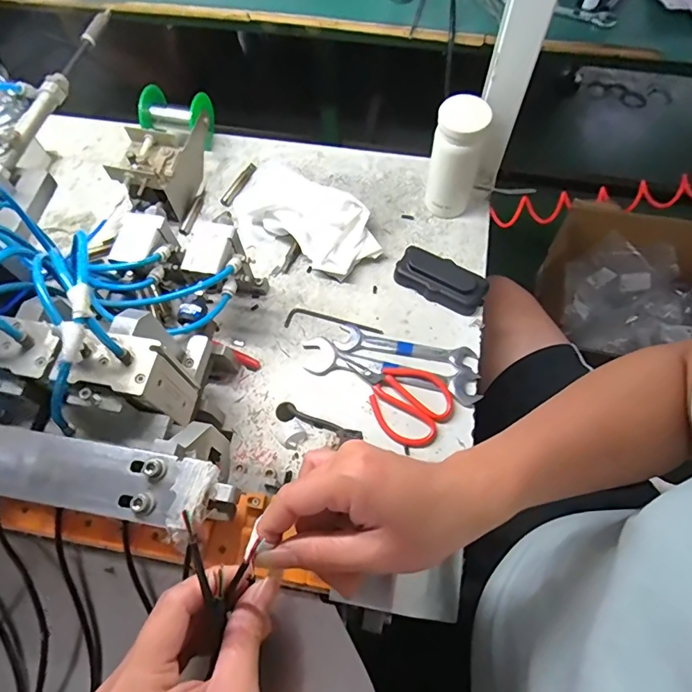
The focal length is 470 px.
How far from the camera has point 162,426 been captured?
0.34 meters

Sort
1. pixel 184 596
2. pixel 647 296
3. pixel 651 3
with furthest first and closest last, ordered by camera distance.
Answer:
pixel 647 296 → pixel 651 3 → pixel 184 596

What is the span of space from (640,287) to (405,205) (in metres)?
0.77

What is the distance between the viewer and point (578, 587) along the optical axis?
324 mm

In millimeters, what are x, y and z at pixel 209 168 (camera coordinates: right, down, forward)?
(-190, -247, 655)

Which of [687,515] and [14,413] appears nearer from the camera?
[687,515]

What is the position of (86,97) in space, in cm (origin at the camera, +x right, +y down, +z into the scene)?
(-75.5, -72.3, 137.8)

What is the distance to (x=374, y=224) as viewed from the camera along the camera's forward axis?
0.60m

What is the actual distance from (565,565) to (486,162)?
17.80 inches

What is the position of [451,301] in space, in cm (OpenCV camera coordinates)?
(12.2, -5.2, 54.5)

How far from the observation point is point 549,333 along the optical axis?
0.66 m

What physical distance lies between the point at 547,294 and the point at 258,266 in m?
0.76

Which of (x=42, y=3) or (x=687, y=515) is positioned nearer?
(x=687, y=515)

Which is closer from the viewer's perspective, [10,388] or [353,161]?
[10,388]

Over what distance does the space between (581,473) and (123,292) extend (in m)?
0.43

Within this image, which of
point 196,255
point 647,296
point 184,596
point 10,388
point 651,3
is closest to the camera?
point 184,596

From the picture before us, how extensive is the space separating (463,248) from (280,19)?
1.147ft

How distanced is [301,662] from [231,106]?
1756 millimetres

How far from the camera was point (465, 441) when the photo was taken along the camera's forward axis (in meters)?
0.49

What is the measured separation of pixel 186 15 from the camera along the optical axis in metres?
0.58

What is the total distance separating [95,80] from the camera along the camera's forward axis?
136.7 centimetres

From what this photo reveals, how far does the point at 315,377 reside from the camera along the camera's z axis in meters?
0.52

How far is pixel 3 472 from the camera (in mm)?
281
